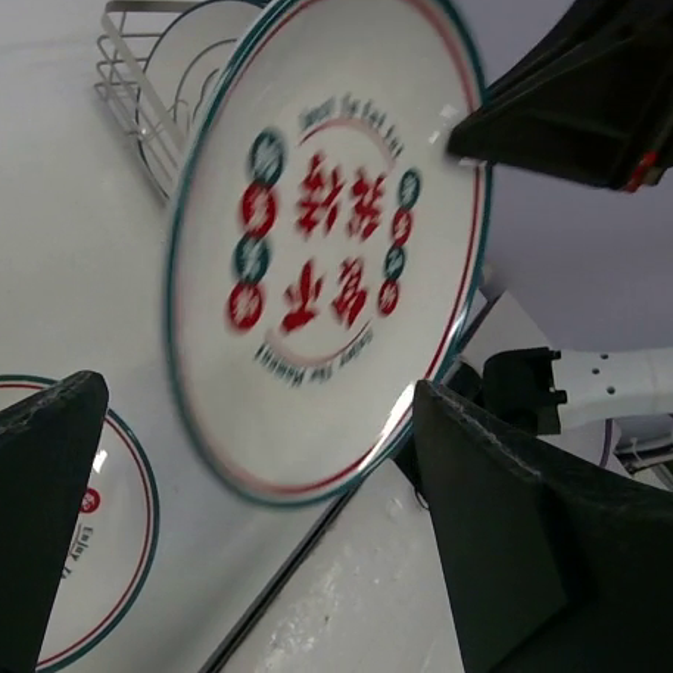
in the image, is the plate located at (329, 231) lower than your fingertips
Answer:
No.
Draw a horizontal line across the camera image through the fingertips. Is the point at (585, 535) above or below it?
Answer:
In the camera image, the point at (585, 535) is below the fingertips.
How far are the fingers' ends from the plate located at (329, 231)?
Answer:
The separation between the fingertips and the plate located at (329, 231) measures 0.095 m.
